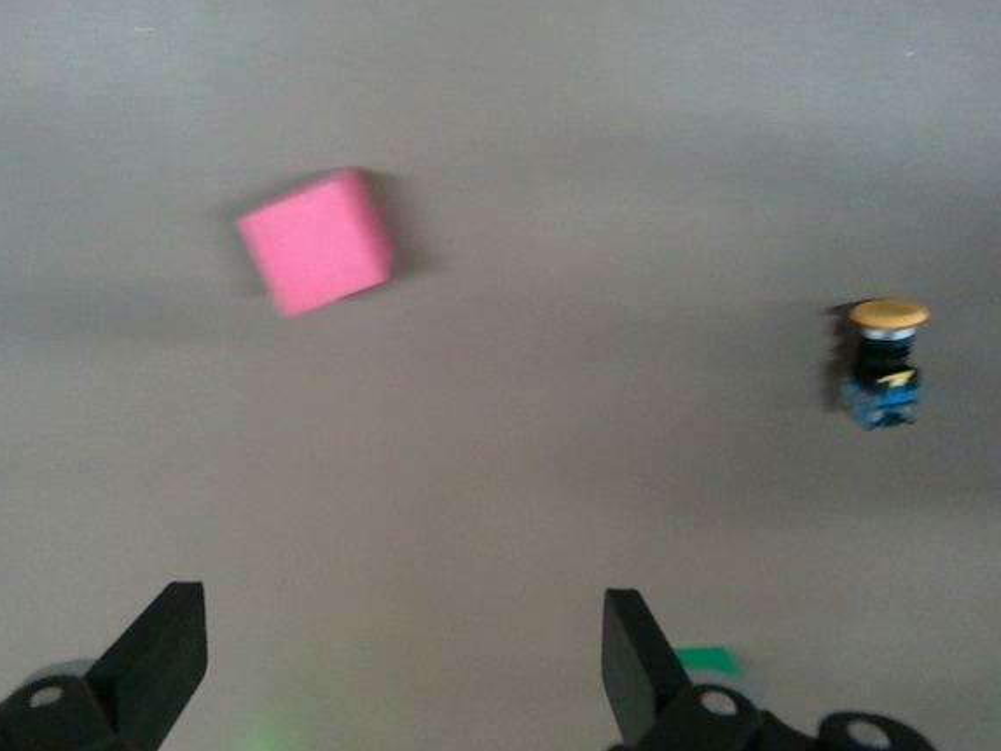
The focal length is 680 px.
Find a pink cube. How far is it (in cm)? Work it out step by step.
Pixel: (317, 241)
Endpoints: (296, 191), (340, 298)
Size in pixels = sqrt((340 - 296)^2 + (298 - 191)^2) = 116 px
Real size ≈ 6.1 cm
Depth = focal length * real size / size in pixels = 680 * 6.1 / 116 = 35.8 cm
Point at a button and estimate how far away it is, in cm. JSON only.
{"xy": [884, 362], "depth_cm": 42.3}
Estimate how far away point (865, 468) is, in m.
0.49
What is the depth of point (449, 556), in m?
0.51
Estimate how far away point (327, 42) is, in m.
0.38
